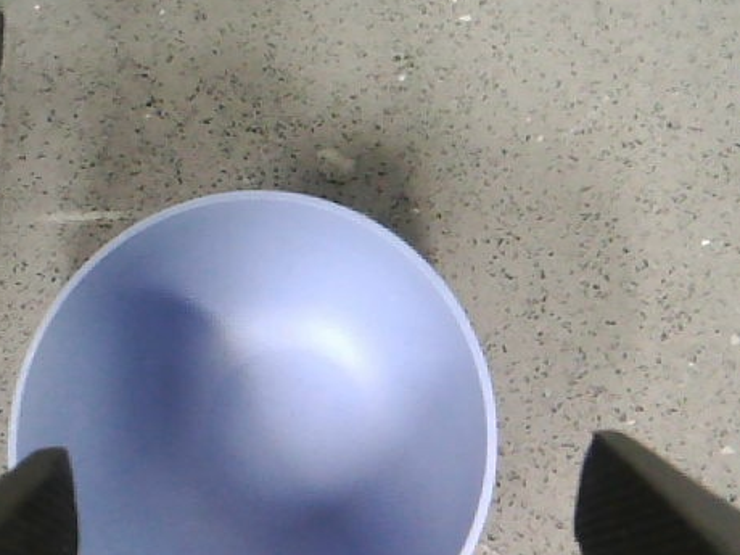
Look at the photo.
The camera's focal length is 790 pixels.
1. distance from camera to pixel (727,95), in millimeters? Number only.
320
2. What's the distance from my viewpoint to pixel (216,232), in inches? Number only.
10.4
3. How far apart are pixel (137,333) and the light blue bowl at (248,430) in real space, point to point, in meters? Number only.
0.056
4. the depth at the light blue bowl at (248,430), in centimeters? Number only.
30.0
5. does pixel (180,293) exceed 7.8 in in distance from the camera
Yes.
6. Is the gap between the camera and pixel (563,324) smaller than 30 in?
Yes.
